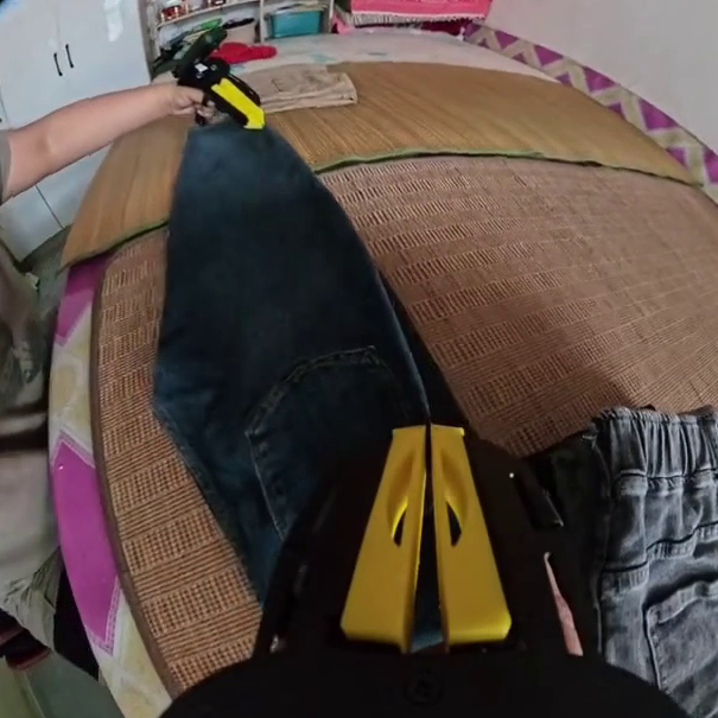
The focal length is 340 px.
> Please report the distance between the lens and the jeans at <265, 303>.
46.0 centimeters.
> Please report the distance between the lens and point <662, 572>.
16.1 centimeters.
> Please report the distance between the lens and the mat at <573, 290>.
49.7 centimeters.
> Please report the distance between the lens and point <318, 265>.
49.3 centimeters.
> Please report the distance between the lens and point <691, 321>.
48.0 centimeters.
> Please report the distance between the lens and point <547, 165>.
72.4 centimeters.
